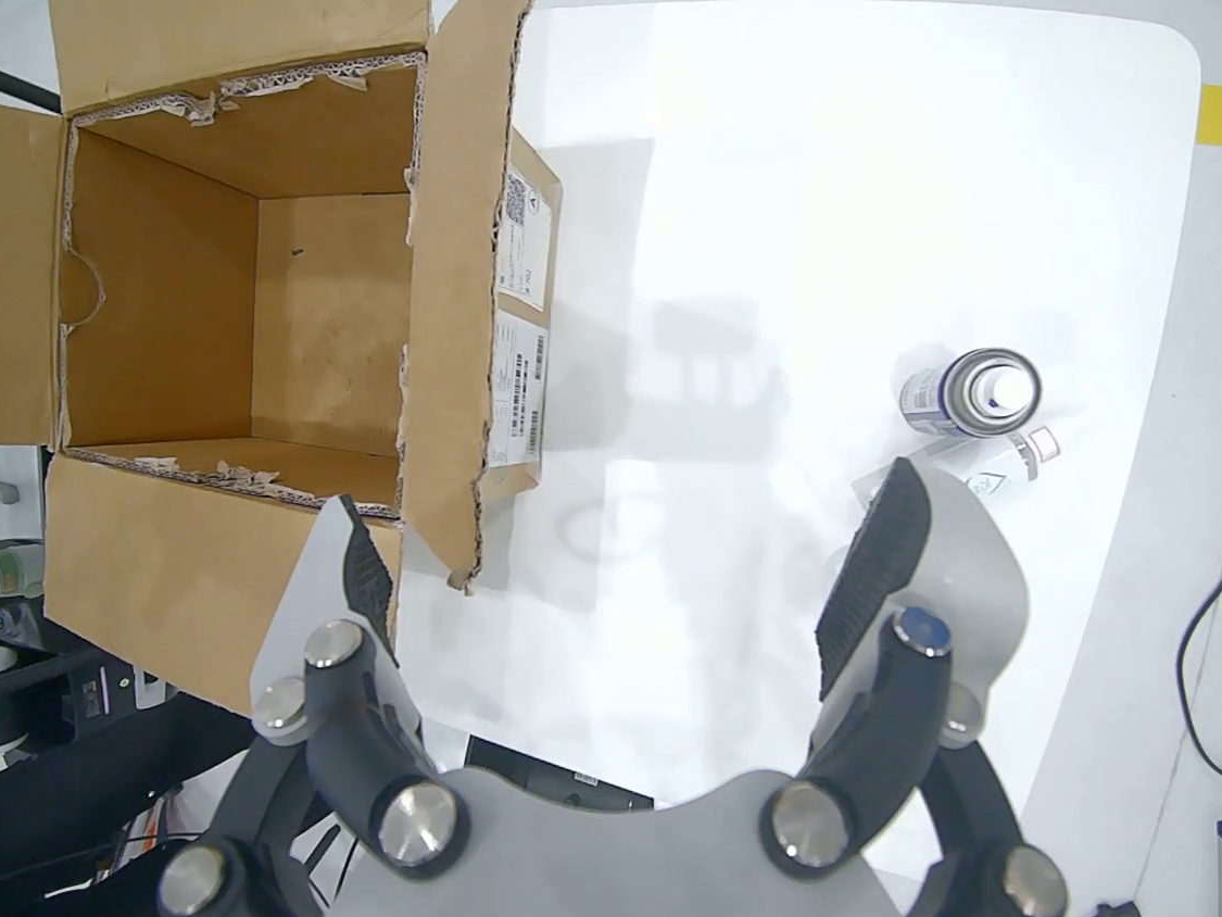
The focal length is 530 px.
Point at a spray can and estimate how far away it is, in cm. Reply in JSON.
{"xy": [982, 393], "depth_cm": 24.4}
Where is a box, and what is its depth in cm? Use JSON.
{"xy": [244, 2], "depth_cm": 26.5}
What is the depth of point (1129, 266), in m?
0.30
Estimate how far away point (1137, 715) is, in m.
0.77
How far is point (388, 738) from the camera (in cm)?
6.9
